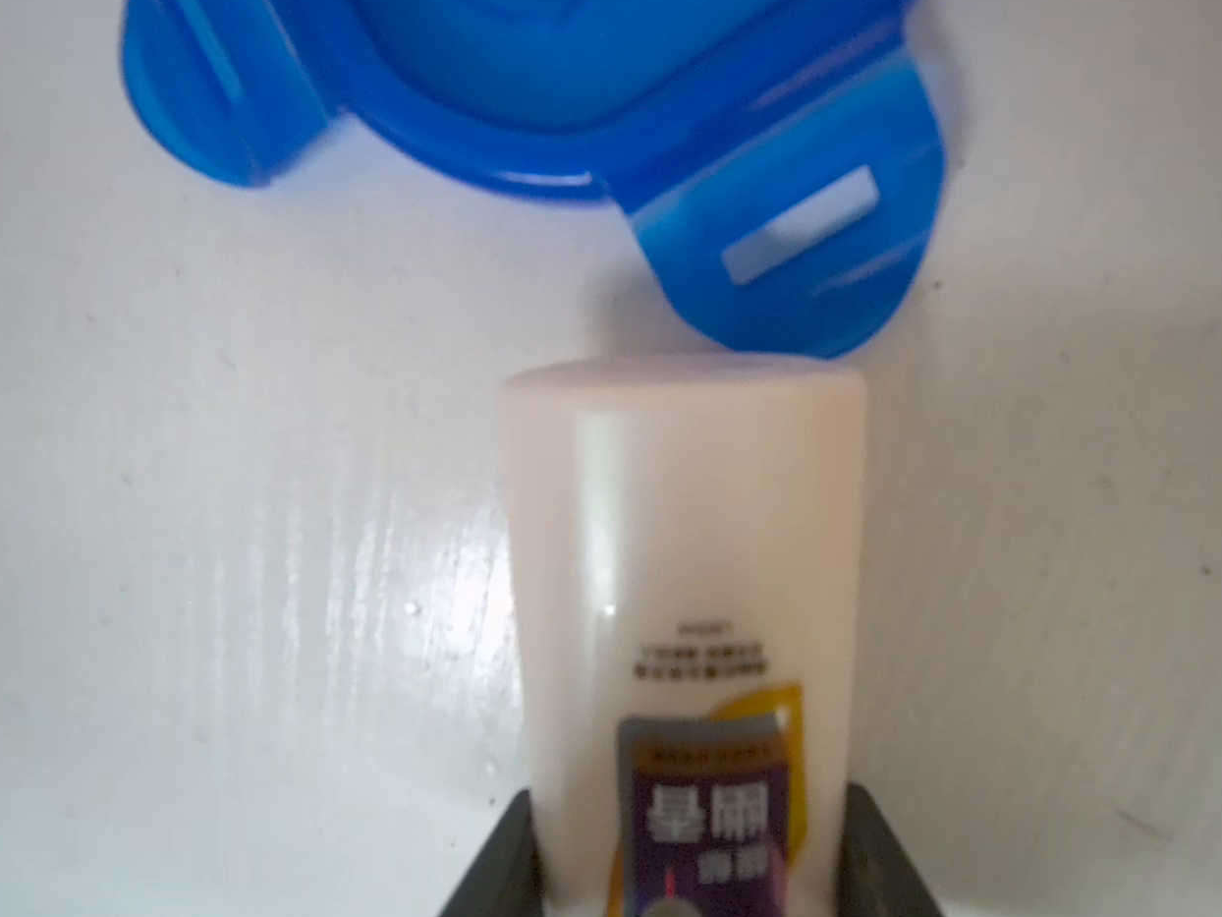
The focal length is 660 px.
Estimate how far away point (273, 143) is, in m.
0.081
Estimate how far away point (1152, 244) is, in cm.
8.1
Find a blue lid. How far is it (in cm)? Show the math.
Pixel: (639, 41)
Edges: (139, 115), (931, 115)
Size in the image = 931 - 139 = 792 px
True size ≈ 9.6 cm
Depth = focal length · true size / size in the image = 660 · 9.6 / 792 = 8.0 cm
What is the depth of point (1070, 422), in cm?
8.6
